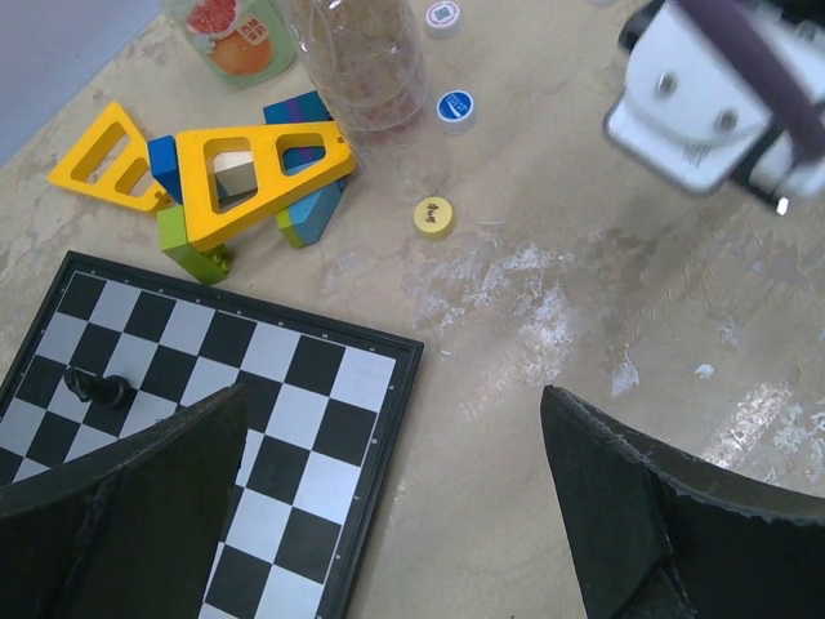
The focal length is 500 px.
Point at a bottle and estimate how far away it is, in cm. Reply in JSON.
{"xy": [359, 45], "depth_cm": 23.6}
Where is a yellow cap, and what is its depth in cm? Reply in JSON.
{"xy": [433, 218], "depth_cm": 36.3}
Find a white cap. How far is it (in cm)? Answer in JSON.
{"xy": [442, 22], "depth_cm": 41.3}
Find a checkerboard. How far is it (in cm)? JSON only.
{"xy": [328, 383], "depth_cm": 33.3}
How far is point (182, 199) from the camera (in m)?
0.349
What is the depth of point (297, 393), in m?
0.335
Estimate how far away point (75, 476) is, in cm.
8.2
